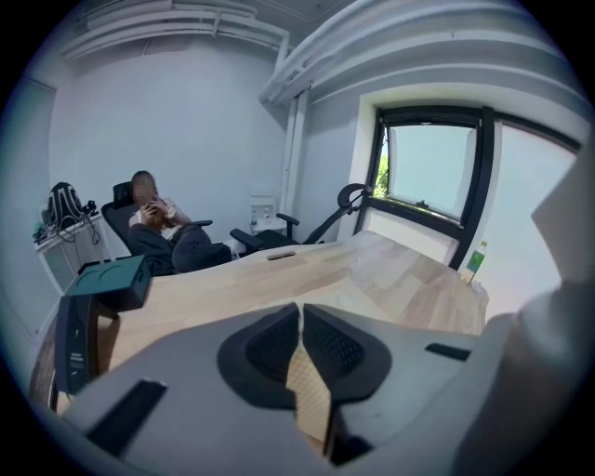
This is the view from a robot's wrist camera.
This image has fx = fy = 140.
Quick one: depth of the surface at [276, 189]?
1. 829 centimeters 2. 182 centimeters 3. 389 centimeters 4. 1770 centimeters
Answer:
2.
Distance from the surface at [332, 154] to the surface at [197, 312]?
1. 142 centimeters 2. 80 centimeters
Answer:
1.
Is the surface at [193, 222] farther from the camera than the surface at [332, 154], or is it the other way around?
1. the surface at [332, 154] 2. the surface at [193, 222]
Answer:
1.
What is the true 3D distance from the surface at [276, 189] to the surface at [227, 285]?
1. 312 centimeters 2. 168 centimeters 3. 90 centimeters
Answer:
2.
